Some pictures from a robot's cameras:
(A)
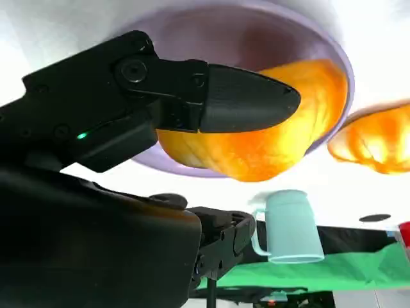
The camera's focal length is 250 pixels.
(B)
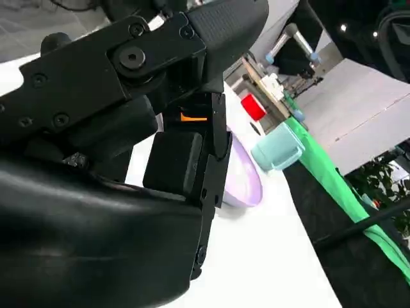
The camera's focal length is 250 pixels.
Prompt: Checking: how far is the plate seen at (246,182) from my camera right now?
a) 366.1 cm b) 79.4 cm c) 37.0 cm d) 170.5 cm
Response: c

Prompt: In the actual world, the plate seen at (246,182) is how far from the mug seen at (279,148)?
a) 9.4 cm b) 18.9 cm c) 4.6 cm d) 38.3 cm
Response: b

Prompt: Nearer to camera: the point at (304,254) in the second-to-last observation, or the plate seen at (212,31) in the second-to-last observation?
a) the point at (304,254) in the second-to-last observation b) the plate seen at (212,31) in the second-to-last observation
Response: b

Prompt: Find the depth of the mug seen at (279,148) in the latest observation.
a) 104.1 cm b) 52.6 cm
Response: b

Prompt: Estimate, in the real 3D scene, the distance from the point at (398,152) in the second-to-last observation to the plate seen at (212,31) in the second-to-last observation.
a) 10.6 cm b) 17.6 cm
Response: b

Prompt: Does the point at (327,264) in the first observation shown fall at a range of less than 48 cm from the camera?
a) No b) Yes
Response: a

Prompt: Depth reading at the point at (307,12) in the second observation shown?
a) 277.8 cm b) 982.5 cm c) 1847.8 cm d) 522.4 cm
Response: a

